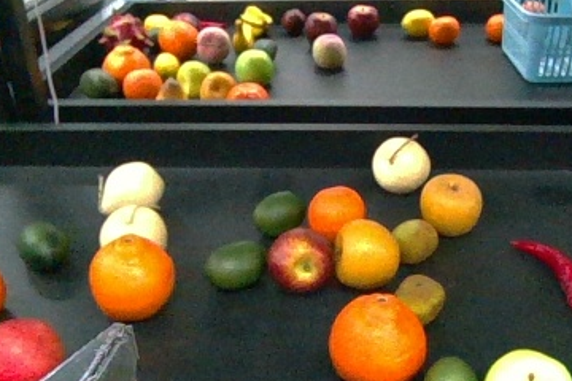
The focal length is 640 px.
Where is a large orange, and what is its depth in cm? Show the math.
Position in the image: (377, 335)
Opposite edges: (342, 379), (411, 310)
Size in pixels = √((411 - 342)² + (379 - 310)²) = 98 px
Actual size ≈ 9.7 cm
Distance from the camera = focal length × actual size / size in pixels = 640 × 9.7 / 98 = 63.3 cm
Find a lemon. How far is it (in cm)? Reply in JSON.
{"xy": [417, 24], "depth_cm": 172.9}
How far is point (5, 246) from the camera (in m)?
0.882
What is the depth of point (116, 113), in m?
1.153
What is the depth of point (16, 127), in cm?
105.7
